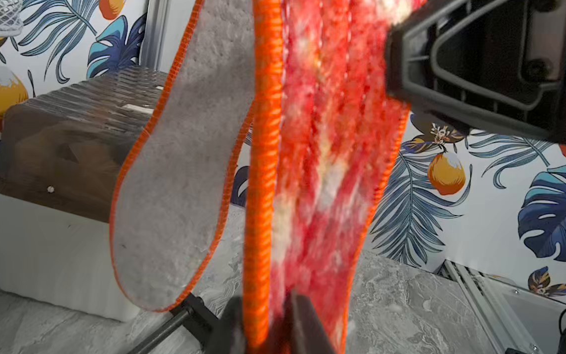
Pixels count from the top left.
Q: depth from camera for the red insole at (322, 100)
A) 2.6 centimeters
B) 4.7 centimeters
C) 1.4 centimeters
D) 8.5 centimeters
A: D) 8.5 centimeters
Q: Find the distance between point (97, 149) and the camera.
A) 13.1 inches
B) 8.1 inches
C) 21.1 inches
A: A) 13.1 inches
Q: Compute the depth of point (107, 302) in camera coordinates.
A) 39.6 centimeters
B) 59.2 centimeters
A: A) 39.6 centimeters
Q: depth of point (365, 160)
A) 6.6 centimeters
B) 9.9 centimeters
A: B) 9.9 centimeters
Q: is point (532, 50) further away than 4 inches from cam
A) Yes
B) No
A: A) Yes
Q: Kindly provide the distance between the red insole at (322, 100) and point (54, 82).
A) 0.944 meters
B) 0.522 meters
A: B) 0.522 meters
